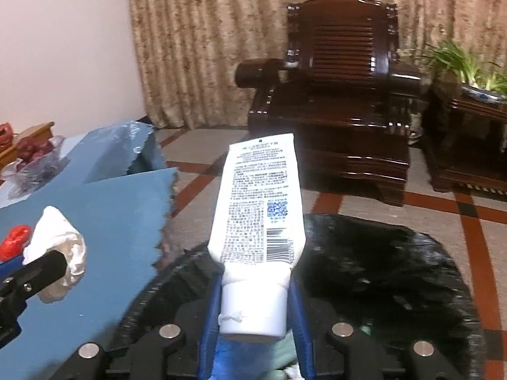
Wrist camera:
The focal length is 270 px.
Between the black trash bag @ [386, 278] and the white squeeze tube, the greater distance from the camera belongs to the black trash bag.
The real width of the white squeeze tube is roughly 4.6 cm.
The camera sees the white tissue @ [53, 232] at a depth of 14.4 cm.
